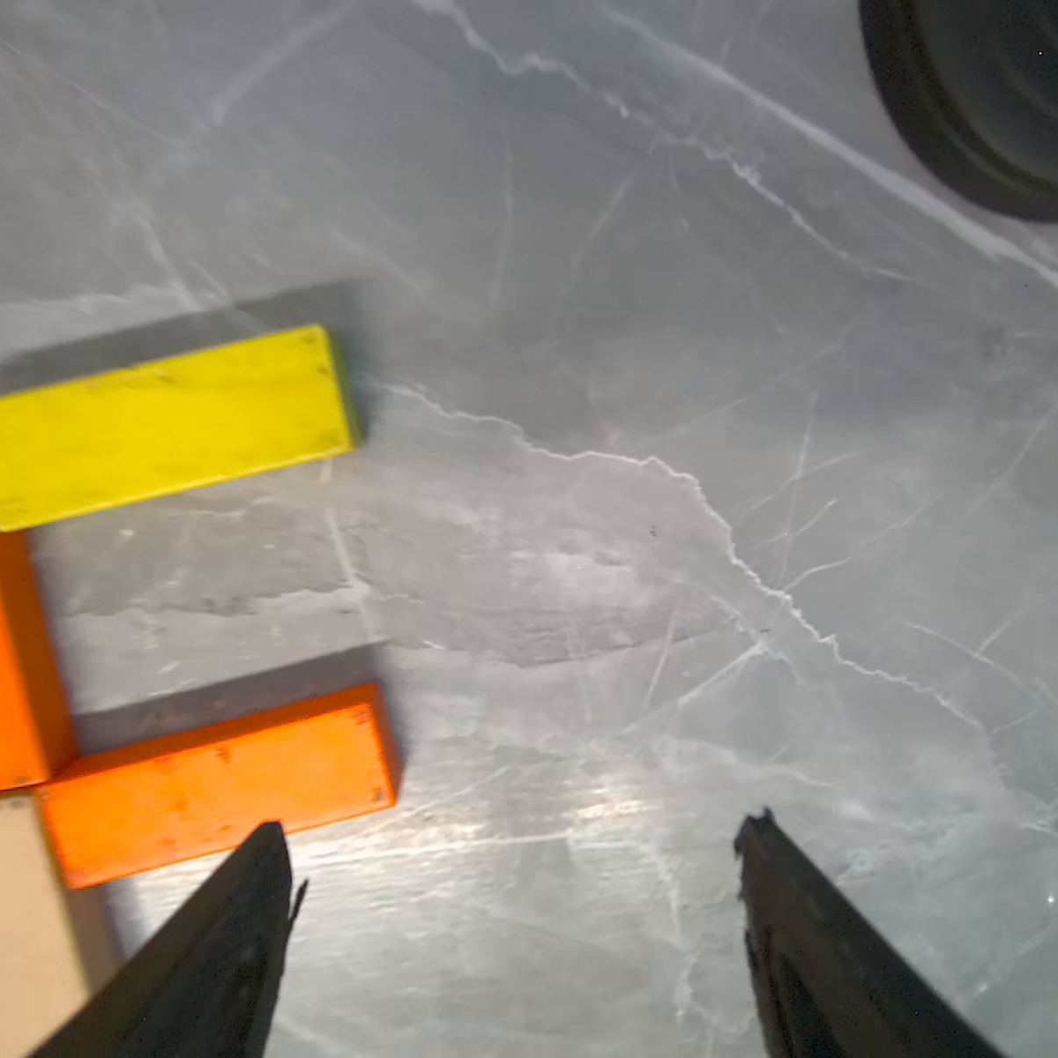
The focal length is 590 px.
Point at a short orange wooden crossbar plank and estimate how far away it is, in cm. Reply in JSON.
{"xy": [156, 802], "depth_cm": 15.8}
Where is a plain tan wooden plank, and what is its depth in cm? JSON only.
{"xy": [33, 931], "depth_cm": 16.1}
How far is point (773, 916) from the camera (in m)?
0.08
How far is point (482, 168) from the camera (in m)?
0.15
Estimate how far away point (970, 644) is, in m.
0.18
